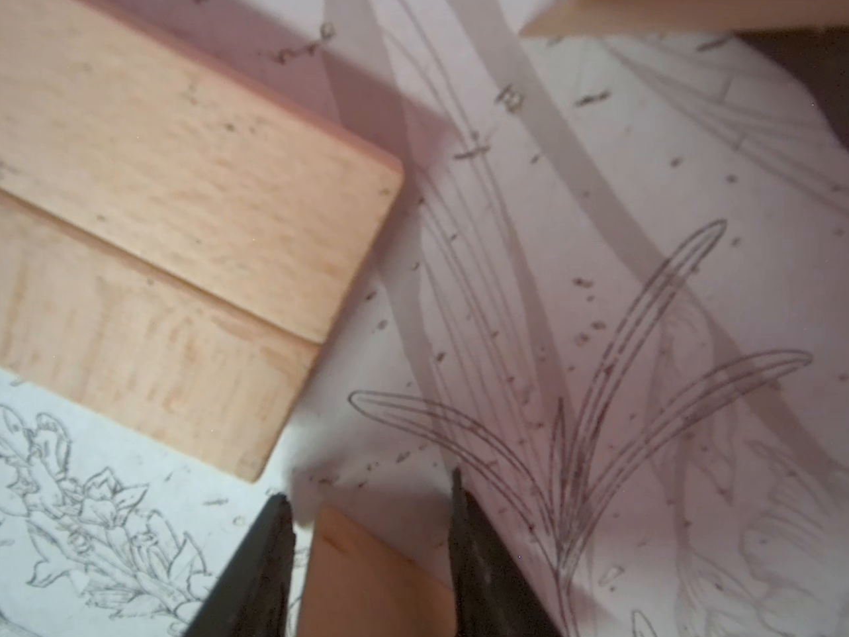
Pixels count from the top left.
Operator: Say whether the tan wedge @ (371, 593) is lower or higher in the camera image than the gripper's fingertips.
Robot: The tan wedge @ (371, 593) is lower in the camera image.
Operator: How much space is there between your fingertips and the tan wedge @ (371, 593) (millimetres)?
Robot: 12mm in a straight line.
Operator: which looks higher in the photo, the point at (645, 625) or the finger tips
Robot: The finger tips are higher in the photo.
